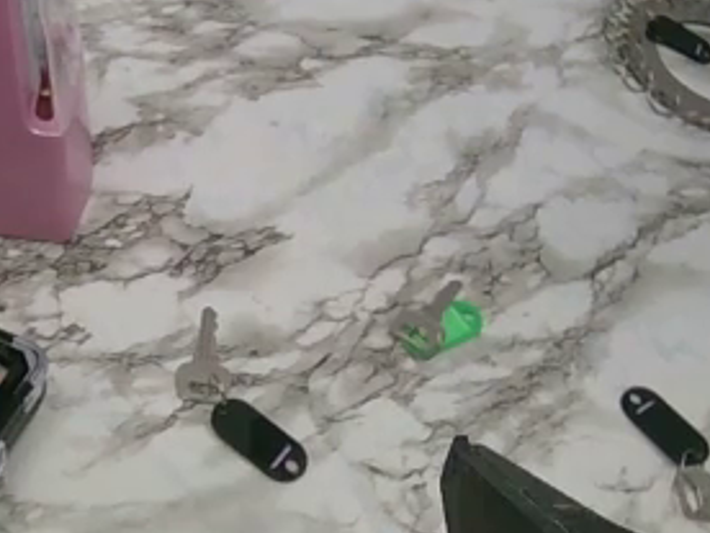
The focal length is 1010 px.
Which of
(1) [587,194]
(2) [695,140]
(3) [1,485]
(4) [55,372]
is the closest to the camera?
(3) [1,485]

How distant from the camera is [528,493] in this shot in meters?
0.124

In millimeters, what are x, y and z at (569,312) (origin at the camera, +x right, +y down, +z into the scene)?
(110, 25, 545)

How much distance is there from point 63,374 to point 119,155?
14.1 cm

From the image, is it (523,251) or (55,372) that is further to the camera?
(523,251)

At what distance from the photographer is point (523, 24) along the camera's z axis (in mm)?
696

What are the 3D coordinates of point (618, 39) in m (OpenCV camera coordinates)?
(0.171, -0.148, 0.712)

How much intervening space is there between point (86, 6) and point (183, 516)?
0.329 m

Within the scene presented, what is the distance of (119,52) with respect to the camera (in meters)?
0.578

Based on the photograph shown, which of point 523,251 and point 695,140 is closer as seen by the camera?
point 523,251

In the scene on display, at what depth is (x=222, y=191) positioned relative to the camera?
0.532 m

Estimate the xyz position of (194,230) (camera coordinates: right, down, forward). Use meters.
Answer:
(-0.082, -0.018, 0.510)

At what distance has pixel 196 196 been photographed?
52.5cm

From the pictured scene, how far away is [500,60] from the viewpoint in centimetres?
66.4

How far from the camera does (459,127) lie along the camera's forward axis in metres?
0.614

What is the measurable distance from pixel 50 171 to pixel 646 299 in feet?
1.051

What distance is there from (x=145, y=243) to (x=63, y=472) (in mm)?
133

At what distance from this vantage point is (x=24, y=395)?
385 mm

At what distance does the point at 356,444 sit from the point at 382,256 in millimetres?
115

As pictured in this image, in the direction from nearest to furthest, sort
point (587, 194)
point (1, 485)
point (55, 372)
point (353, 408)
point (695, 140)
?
point (1, 485) → point (55, 372) → point (353, 408) → point (587, 194) → point (695, 140)

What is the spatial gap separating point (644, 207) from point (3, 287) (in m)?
0.365

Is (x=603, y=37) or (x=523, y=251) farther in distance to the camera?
(x=603, y=37)

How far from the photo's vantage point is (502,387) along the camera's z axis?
502 millimetres
